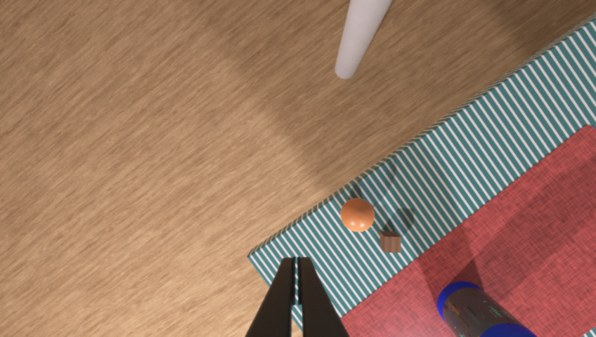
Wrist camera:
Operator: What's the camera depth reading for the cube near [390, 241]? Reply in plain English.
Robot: It's about 31.5 centimeters away.
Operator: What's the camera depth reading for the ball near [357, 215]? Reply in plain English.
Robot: It's about 29.4 centimeters away.
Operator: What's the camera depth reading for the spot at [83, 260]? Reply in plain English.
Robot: It's about 121.4 centimeters away.
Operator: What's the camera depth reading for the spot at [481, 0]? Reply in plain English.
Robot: It's about 98.6 centimeters away.
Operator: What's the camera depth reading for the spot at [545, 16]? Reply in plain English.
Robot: It's about 97.4 centimeters away.
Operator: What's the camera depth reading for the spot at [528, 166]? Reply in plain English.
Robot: It's about 31.5 centimeters away.
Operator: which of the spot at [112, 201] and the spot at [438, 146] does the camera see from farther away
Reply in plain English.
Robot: I'd go with the spot at [112, 201].
